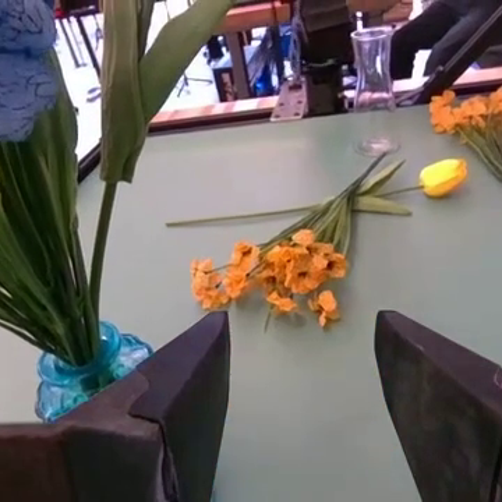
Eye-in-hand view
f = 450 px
<question>Report the distance the green stem at pixel (96, 290) lies ahead of the fingertips along the gripper's heading.</question>
<answer>7.2 cm.</answer>
<question>From the wrist camera view, how far is the yellow tulip at pixel (444, 175) from the fingertips?</question>
<answer>40.3 cm.</answer>
<question>Where does the green stem at pixel (96, 290) sit, left or right, with respect to the gripper?</question>
<answer>Left.</answer>
